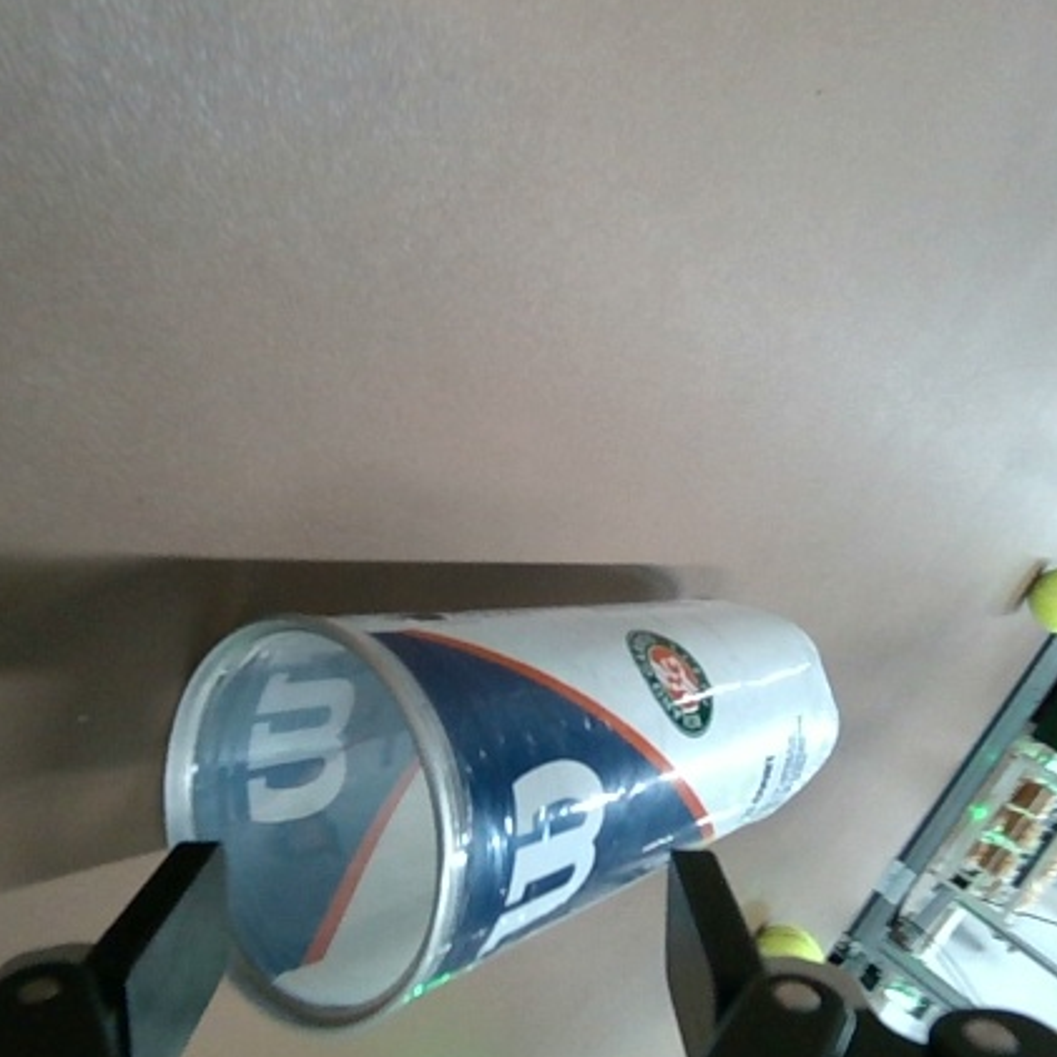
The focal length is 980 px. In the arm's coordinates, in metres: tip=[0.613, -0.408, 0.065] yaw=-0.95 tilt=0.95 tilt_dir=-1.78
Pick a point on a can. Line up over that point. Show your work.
Can: pixel (513, 756)
Spot straight below the gripper: (446, 921)
Error right in the image ~ 0.023 m
Error up in the image ~ 0.018 m
Image right, in the arm's axes = (cos(yaw), sin(yaw)) = (cos(-0.95), sin(-0.95)) = (0.582, -0.813)
Image up, in the arm's axes = (-sin(yaw), cos(yaw)) = (0.813, 0.582)
Move = error right * image right + error up * image up = 0.023 * (0.582, -0.813) + 0.018 * (0.813, 0.582) = (0.028, -0.008) m
New position = tip + move = (0.613, -0.408) + (0.028, -0.008) = (0.641, -0.416) m
Distance to move = sqrt(0.028**2 + (-0.008)**2) = 0.029 m
Lined up before the move (within 0.02 m)? 0.029 >= 0.02, so no
